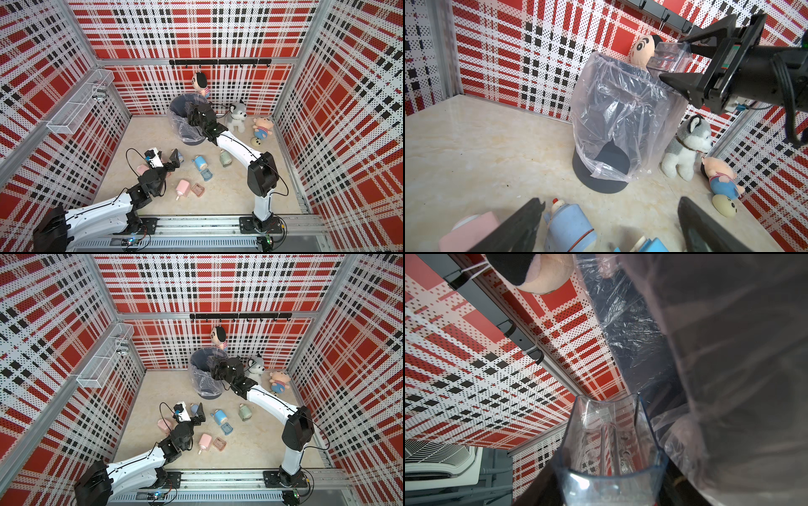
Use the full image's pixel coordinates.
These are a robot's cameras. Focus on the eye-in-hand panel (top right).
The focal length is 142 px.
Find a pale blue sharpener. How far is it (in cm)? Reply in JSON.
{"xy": [568, 227], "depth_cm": 20.9}
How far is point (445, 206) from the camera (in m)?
0.25
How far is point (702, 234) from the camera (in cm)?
7.0
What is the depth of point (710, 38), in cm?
21.8
